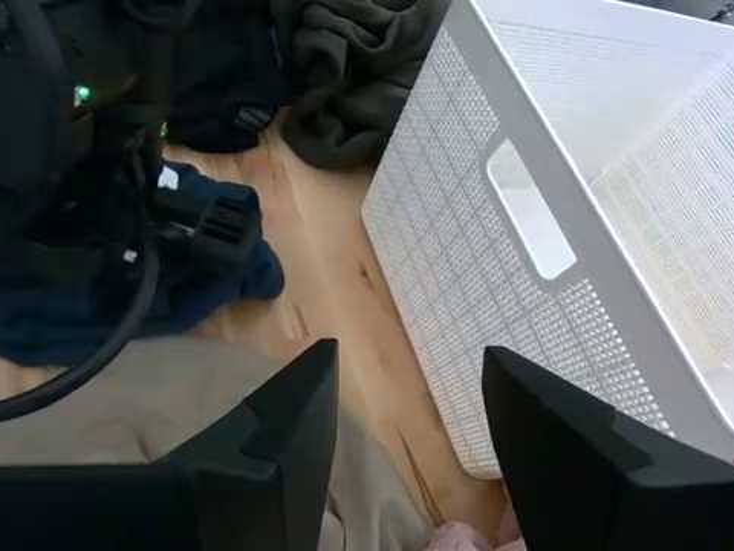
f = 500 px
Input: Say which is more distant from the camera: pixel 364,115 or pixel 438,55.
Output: Pixel 364,115.
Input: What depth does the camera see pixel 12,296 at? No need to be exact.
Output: Approximately 12 in.
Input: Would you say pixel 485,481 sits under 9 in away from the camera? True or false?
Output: False.
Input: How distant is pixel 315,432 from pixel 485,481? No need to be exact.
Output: Approximately 14 in.
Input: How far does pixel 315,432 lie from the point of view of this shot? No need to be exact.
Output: Approximately 3 in.
